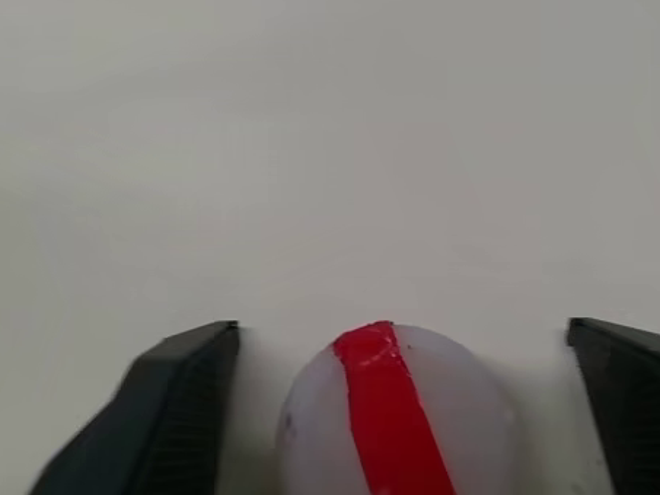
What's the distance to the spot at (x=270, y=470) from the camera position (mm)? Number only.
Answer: 90
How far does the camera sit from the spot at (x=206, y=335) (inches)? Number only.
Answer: 3.3
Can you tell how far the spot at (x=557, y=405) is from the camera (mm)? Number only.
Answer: 93
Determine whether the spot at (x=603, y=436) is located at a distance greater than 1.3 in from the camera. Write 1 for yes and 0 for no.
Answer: 1
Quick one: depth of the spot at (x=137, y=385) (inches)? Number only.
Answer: 2.8
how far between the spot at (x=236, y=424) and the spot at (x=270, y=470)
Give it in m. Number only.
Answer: 0.009
